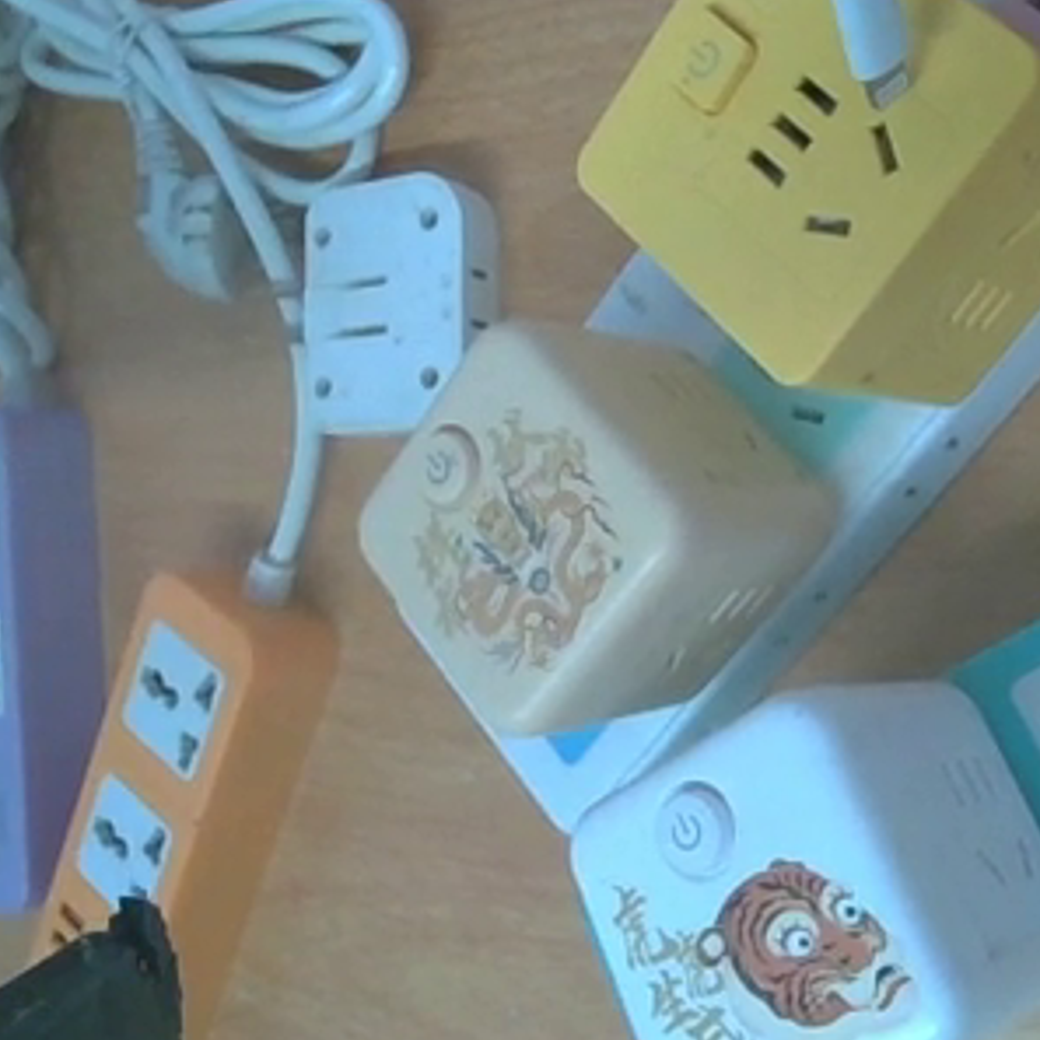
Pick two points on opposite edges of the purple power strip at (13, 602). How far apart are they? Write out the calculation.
Physical span ≈ 15.3 cm
Opposite edges: (5, 413), (28, 909)
Span in pixels = sqrt((28 - 5)^2 + (909 - 413)^2) = 497 px
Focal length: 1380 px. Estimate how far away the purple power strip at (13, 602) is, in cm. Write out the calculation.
Distance = focal length * physical span / span in pixels = 1380 * 15.3 / 497 = 42.5 cm
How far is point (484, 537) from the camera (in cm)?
23.7
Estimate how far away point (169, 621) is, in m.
0.378
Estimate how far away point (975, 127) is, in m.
0.188
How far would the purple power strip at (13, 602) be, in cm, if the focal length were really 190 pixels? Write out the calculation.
Distance = focal length * physical span / span in pixels = 190 * 15.3 / 497 = 5.8 cm
